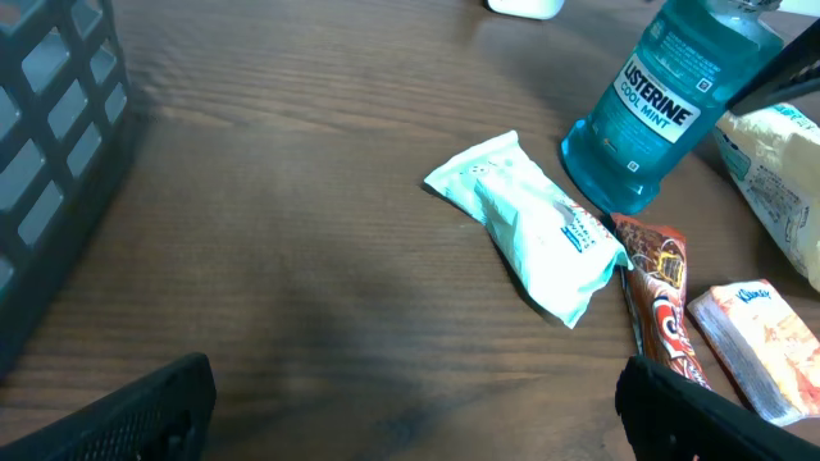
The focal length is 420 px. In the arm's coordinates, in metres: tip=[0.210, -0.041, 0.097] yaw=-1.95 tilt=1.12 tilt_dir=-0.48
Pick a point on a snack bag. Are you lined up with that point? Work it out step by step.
Snack bag: pixel (561, 250)
Where the gripper would land if it went straight down: (360, 457)
Gap right in the picture ≈ 0.099 m
Gap up in the picture ≈ 0.100 m
Picture right, in the arm's axes = (cos(yaw), sin(yaw)) = (cos(-1.95), sin(-1.95)) = (-0.370, -0.929)
Picture up, in the arm's axes = (-sin(yaw), cos(yaw)) = (0.929, -0.370)
Move = gap right × picture right + gap up × picture up = 0.099 × (-0.370, -0.929) + 0.100 × (0.929, -0.370) = (0.056, -0.129) m
Goal = tip + move = (0.210, -0.041) + (0.056, -0.129) = (0.266, -0.170) m
Distance to move = √(0.056² + (-0.129)²) = 0.141 m
Lined up (within 0.02 m)? 0.141 ≥ 0.02, so no
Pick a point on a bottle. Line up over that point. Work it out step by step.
Bottle: pixel (707, 45)
Where the gripper would land if it went straight down: (360, 457)
Gap right in the picture ≈ 0.147 m
Gap up in the picture ≈ 0.167 m
Picture right, in the arm's axes = (cos(yaw), sin(yaw)) = (cos(-1.95), sin(-1.95)) = (-0.370, -0.929)
Picture up, in the arm's axes = (-sin(yaw), cos(yaw)) = (0.929, -0.370)
Move = gap right × picture right + gap up × picture up = 0.147 × (-0.370, -0.929) + 0.167 × (0.929, -0.370) = (0.101, -0.198) m
Goal = tip + move = (0.210, -0.041) + (0.101, -0.198) = (0.311, -0.239) m
Distance to move = √(0.101² + (-0.198)²) = 0.222 m
Already lined up (within 0.02 m)? 0.222 ≥ 0.02, so no
